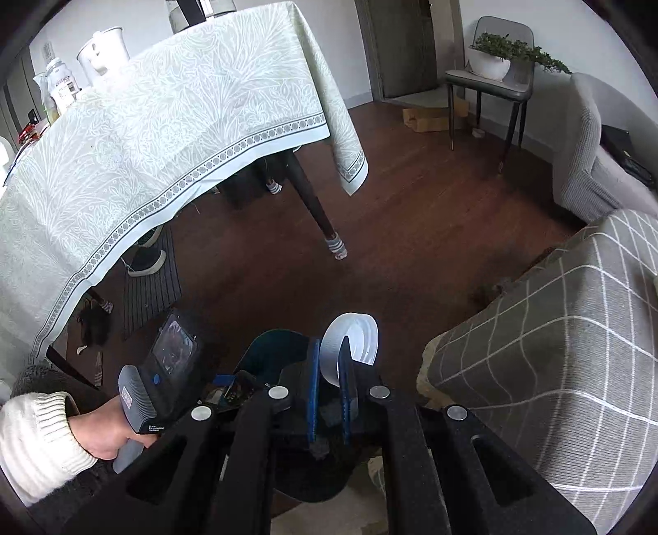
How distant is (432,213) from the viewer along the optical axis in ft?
2.797

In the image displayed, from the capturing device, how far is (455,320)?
611 mm

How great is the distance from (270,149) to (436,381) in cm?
42.8

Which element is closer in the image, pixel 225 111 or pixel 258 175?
pixel 225 111

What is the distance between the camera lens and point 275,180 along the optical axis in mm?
1107

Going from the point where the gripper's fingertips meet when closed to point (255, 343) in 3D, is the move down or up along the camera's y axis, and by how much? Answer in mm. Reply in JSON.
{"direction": "down", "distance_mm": 67}

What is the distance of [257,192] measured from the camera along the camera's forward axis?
3.635 feet

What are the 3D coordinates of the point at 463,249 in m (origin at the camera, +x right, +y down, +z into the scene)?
(0.440, -0.090, 0.734)

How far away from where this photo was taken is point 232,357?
0.679m

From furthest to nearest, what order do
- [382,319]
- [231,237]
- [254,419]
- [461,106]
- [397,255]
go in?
[461,106], [231,237], [397,255], [382,319], [254,419]

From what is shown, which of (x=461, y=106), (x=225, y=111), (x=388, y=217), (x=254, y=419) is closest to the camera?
(x=254, y=419)

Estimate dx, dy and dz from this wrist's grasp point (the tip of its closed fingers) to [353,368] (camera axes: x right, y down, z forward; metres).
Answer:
(0.009, -0.002, -0.036)

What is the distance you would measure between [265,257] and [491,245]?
2.606 feet

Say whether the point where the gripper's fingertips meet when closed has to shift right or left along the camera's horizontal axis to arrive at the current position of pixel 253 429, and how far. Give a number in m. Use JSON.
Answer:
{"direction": "left", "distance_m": 0.022}

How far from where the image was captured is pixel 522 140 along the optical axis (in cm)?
100.3

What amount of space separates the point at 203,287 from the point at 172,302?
15.8cm

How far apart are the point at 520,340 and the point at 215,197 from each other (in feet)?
4.702

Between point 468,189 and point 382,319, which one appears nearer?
point 382,319

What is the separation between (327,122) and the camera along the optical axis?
0.408m

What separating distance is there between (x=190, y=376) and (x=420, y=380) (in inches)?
8.95

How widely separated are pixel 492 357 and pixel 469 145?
1.428 m

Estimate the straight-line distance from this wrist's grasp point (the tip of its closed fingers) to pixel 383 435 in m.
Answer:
0.070

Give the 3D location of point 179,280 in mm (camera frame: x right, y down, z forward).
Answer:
(-611, 14, 918)

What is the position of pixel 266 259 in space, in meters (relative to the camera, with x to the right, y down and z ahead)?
(-0.218, -0.065, 0.880)

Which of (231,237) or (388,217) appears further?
(231,237)

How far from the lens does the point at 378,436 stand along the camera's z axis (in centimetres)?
6.4

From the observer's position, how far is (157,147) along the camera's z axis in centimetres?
28.1
